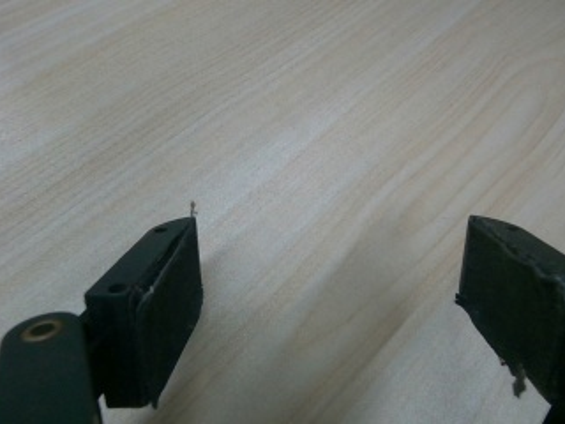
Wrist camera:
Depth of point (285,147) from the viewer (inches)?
5.2
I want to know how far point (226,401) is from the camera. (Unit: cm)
10.1
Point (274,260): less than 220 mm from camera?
yes
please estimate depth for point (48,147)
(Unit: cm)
12.2
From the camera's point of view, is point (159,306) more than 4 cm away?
yes
